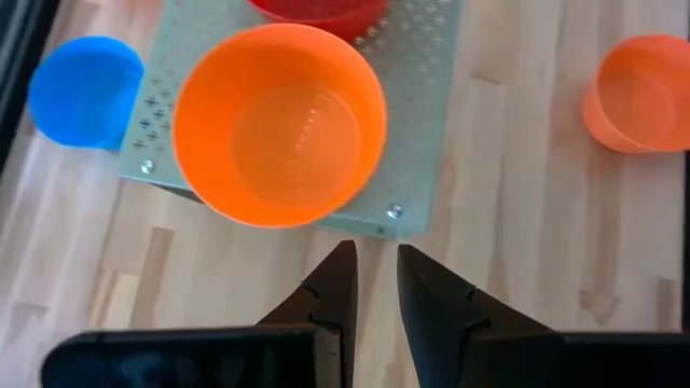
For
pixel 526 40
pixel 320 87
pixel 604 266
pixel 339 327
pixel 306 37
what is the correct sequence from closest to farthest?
pixel 339 327
pixel 306 37
pixel 320 87
pixel 604 266
pixel 526 40

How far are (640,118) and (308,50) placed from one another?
36.8 centimetres

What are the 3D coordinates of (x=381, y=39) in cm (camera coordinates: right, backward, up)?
(2.4, -24.8, 11.3)

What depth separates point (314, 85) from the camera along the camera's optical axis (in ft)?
0.743

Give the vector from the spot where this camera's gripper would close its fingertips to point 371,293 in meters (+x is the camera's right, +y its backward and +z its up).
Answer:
(0.013, -0.240, -0.078)

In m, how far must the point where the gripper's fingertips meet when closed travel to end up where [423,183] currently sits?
0.130

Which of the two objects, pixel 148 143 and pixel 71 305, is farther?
pixel 71 305

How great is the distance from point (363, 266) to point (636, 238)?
277 mm

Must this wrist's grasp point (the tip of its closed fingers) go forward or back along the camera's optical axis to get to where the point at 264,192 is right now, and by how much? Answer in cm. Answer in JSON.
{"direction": "forward", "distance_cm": 10.9}

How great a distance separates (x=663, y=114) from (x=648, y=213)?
107 mm

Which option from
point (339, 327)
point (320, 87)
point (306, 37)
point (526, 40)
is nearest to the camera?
point (339, 327)

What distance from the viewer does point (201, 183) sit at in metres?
0.190

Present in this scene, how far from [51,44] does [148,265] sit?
0.960ft

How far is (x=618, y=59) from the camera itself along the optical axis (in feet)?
1.153

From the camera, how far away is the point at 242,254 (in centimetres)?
36.1

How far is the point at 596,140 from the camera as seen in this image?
0.366 meters

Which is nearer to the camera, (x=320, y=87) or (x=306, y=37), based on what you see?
(x=306, y=37)

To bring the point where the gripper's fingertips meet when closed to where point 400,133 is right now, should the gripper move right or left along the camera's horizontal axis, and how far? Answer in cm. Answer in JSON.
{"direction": "right", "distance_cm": 2.5}

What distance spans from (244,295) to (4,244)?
27.0 cm

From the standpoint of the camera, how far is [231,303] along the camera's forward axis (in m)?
0.354

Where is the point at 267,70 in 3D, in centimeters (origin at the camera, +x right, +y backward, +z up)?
(-5.1, -22.0, 8.0)

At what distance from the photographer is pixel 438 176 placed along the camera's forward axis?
366 millimetres

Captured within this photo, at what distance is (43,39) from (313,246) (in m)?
0.403

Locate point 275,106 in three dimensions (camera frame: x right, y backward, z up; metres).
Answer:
(-0.048, -0.229, 0.060)

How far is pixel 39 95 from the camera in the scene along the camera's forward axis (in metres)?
0.352

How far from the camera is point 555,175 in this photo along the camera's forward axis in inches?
14.25

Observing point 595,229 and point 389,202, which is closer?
point 389,202
